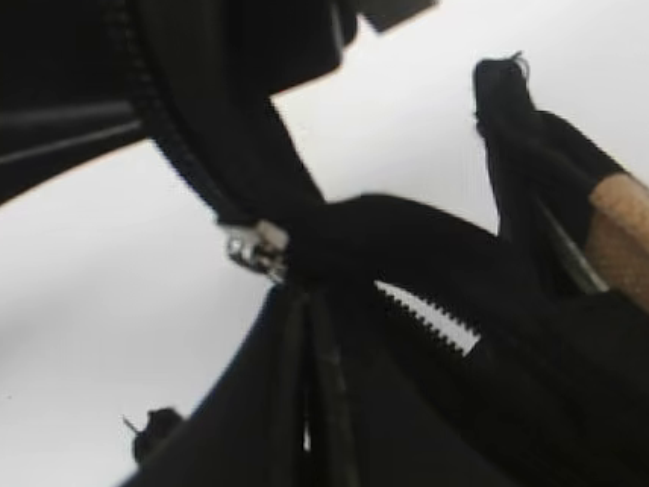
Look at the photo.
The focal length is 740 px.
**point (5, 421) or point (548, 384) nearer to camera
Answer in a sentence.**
Comparing point (5, 421) and point (548, 384), the smaller distance from the camera belongs to point (548, 384).

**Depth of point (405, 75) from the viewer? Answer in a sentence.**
The camera is separated from point (405, 75) by 15.3 in.

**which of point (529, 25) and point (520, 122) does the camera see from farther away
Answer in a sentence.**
Out of point (529, 25) and point (520, 122), the one further from the camera is point (529, 25).

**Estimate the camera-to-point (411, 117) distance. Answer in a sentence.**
The estimated depth of point (411, 117) from the camera is 14.8 in.

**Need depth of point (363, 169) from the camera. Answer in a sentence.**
The distance from the camera to point (363, 169) is 14.6 in.

